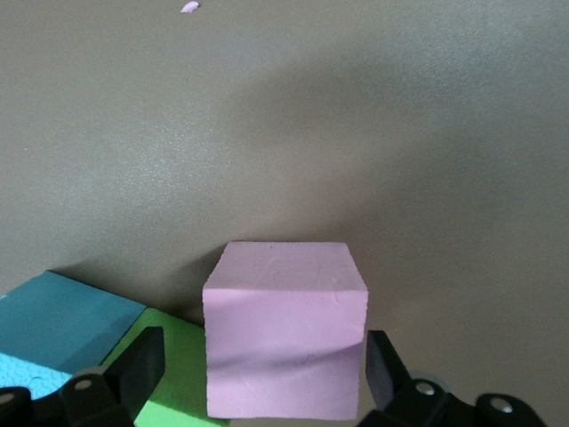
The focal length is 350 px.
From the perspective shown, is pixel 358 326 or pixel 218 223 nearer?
pixel 358 326

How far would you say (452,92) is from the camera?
17.1 centimetres

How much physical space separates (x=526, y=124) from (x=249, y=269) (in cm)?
15.8

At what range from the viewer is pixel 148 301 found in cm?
19.6

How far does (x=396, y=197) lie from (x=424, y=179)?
0.017 m

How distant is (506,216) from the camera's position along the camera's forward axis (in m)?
0.186

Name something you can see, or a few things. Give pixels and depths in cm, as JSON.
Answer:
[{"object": "green block", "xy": [178, 382], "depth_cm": 15.6}, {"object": "pink block", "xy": [284, 342], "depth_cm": 13.6}, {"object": "sky-blue block", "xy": [54, 325], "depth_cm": 15.7}]

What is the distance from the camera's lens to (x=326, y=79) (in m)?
0.169

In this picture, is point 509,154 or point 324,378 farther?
point 509,154

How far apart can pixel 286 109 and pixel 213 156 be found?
0.044 meters

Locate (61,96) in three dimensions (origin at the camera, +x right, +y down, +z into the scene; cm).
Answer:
(-11.2, -6.0, 17.0)

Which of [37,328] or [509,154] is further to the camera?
[509,154]

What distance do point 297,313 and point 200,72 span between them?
0.402 feet

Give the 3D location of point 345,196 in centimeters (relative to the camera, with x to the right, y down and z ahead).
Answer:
(3.1, -1.1, 18.3)

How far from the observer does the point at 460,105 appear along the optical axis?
172mm

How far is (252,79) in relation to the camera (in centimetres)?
16.9

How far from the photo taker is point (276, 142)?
0.176 m

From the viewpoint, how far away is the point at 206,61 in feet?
0.546
